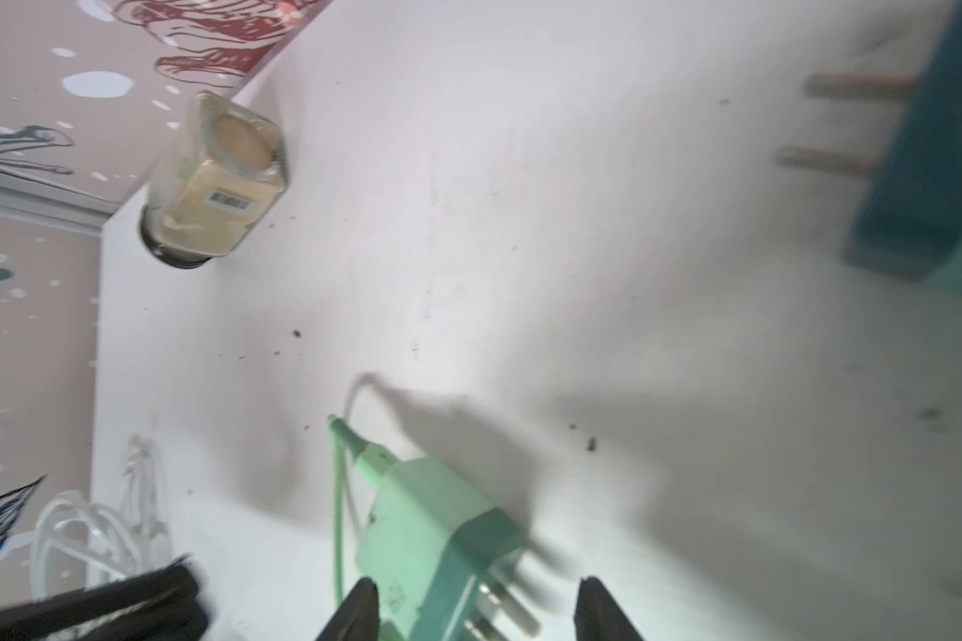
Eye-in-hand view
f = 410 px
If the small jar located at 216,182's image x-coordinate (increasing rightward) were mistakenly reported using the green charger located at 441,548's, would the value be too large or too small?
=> Too large.
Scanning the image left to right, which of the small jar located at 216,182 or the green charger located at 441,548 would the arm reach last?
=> The green charger.
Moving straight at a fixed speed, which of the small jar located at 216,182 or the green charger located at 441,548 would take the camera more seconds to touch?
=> The small jar.
